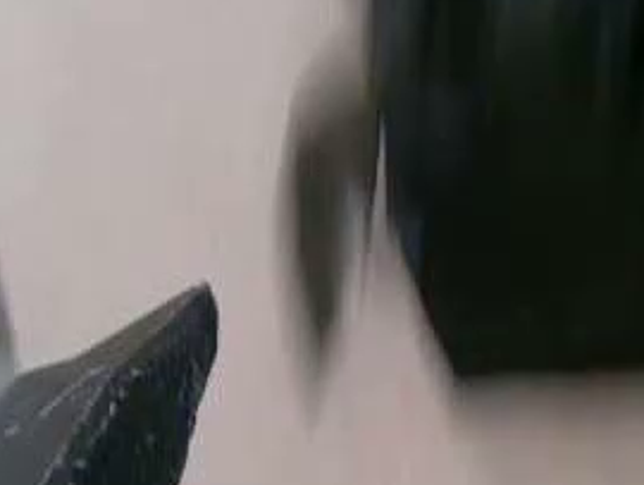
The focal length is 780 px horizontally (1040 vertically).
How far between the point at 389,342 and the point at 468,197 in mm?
134

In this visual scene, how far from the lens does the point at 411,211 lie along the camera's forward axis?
45.8 centimetres

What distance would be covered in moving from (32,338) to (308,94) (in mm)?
332

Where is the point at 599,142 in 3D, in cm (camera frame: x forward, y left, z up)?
(39.2, -14.5, 4.0)

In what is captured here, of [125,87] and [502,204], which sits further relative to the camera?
[125,87]

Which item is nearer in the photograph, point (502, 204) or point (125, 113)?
point (502, 204)

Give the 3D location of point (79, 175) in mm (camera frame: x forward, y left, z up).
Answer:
(663, 185, 38)

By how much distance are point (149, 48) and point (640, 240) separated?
1.222ft

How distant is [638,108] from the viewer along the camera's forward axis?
0.381m

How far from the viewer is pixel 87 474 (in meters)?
0.090

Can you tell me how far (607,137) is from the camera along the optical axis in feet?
1.280

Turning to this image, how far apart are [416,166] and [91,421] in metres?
0.367

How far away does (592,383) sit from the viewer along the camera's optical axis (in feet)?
1.538

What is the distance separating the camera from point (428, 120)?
43.8 centimetres

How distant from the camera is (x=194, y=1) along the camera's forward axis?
57.7cm

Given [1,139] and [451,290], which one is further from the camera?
[1,139]

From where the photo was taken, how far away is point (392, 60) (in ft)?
1.474

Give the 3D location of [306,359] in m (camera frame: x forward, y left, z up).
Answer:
(0.580, 0.009, -0.064)

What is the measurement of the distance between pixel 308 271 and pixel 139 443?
0.464 m

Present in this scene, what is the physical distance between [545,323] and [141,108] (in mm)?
335

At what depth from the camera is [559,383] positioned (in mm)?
472
